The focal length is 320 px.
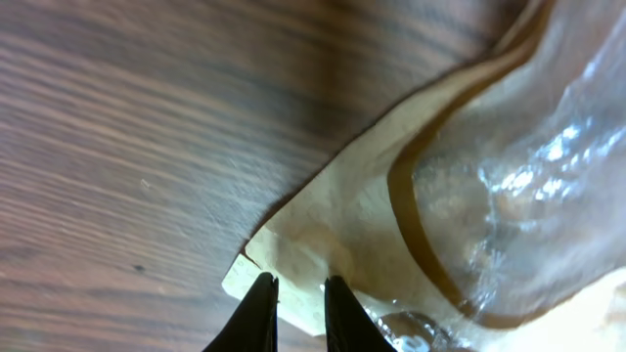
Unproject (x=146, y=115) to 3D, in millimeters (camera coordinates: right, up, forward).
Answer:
(-49, 18, 94)

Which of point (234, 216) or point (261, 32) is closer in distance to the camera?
point (261, 32)

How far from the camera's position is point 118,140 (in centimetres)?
9.8

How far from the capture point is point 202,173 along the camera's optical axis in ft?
0.333

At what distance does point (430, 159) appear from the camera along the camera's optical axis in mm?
95

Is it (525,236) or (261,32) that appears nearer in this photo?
(261,32)

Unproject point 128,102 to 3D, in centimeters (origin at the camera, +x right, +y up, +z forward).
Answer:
(-5.3, 2.1, 9.2)

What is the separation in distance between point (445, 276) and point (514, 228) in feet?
0.092

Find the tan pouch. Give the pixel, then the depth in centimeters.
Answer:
[372, 206], 10.4 centimeters

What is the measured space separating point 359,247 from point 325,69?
0.201 feet

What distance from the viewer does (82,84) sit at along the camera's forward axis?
0.091 metres

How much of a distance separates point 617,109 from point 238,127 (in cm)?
10.3

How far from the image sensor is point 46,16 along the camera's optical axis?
8.3 cm

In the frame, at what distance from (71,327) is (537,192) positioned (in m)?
0.198

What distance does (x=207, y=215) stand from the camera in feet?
0.359

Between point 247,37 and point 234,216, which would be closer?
point 247,37

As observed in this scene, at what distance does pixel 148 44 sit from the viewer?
0.084 metres

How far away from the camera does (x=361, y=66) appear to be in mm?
83
